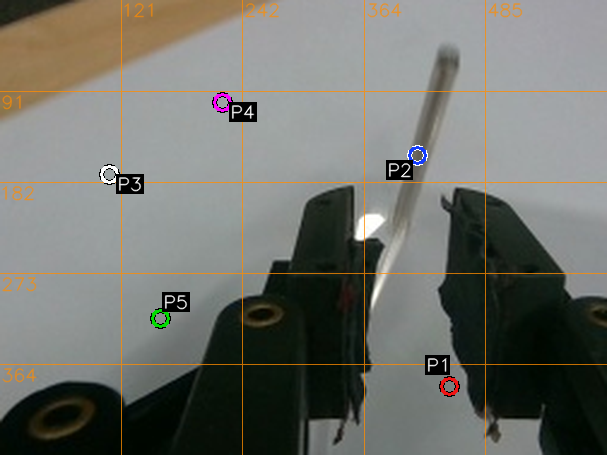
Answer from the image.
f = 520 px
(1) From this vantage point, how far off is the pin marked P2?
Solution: Its depth is about 200 mm.
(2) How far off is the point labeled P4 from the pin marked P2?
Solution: 82 mm or so.
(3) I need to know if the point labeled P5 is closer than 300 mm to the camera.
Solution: yes
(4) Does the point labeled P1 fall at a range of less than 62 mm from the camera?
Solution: no
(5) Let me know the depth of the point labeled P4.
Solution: Around 215 mm.
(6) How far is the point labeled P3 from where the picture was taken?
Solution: 191 mm.
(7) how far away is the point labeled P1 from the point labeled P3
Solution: It's about 135 mm.
